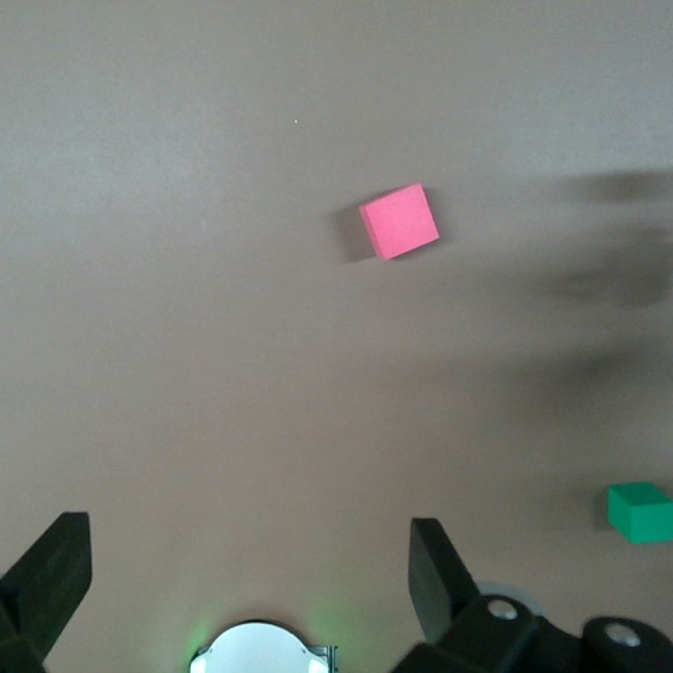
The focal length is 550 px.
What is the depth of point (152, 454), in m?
0.681
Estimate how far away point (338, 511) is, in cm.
68.8
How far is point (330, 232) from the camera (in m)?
0.609
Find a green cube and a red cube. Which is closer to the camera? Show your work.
Green cube: at (641, 512), depth ≈ 61.9 cm
Red cube: at (400, 223), depth ≈ 54.7 cm
Compare the depths: 54.7 < 61.9
Closer to the camera: red cube
